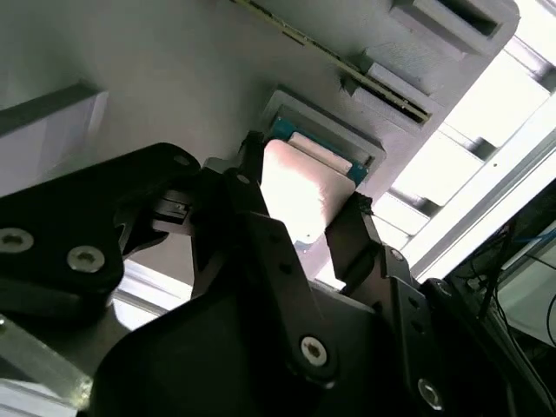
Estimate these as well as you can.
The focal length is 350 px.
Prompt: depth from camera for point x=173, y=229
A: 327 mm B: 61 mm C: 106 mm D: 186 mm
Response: C

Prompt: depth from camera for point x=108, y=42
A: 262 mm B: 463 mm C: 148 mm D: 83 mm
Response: C

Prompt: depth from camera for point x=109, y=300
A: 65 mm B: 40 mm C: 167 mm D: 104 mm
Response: A

